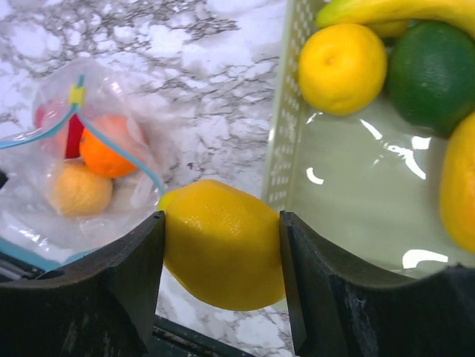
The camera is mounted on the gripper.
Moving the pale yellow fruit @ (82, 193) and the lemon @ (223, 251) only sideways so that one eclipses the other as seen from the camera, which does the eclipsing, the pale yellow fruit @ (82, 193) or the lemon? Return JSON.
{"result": "the lemon"}
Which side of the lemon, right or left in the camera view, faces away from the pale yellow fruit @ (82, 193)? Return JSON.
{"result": "right"}
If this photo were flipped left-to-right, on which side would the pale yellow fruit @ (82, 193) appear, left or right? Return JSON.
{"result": "right"}
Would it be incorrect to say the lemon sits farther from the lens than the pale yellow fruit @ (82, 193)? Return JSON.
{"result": "yes"}
